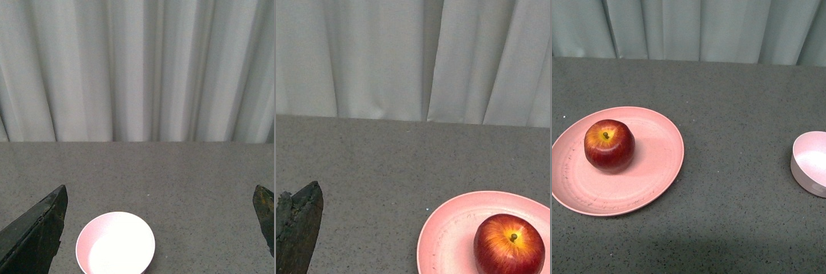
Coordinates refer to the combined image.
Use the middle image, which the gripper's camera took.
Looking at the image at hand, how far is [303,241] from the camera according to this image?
0.280ft

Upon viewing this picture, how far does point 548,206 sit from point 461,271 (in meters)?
0.203

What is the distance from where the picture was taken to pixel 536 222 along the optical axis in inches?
17.48

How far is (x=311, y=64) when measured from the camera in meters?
0.630

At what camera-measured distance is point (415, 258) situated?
15.79 inches

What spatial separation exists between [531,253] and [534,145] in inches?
13.76

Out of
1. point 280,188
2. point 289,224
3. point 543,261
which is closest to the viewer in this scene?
point 289,224

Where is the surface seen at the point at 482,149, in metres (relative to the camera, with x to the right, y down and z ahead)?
(0.141, 0.026, 0.618)

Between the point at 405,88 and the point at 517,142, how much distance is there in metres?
0.265

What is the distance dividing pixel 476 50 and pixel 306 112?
0.395 m

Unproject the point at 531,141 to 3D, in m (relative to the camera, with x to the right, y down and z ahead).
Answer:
(0.252, 0.011, 0.650)

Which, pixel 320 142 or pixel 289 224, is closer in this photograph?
pixel 289 224

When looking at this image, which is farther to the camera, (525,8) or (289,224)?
(525,8)

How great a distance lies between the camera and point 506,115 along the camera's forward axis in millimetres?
683

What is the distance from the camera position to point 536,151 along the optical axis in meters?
0.621

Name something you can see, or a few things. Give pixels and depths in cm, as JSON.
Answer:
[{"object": "apple", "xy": [509, 250], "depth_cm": 33.1}]

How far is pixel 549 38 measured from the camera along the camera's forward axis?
0.580 metres

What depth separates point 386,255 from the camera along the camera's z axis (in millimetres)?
404
